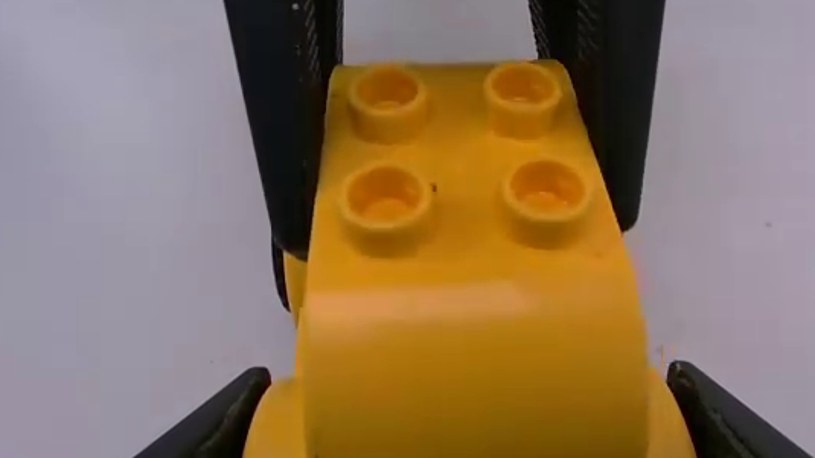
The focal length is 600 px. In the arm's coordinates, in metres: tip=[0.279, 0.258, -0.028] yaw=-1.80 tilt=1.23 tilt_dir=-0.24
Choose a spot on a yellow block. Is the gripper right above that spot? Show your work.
Yellow block: pixel (471, 347)
Where the gripper would land: (472, 399)
Error right in the picture ~ -0.002 m
Error up in the picture ~ -0.014 m (measured parallel to the ground, though from here the point appears above the landing spot)
Picture right, in the arm's axes = (cos(yaw), sin(yaw)) = (cos(-1.80), sin(-1.80)) = (-0.227, -0.974)
Picture up, in the arm's axes = (-sin(yaw), cos(yaw)) = (0.974, -0.227)
Move = error right * picture right + error up * picture up = -0.002 * (-0.227, -0.974) + (-0.014) * (0.974, -0.227) = (-0.013, 0.005) m
Goal = tip + move = (0.279, 0.258) + (-0.013, 0.005) = (0.266, 0.263) m
Distance to move = sqrt((-0.013)**2 + 0.005**2) = 0.014 m
Lined up (within 0.02 m)? 0.014 < 0.02, so yes
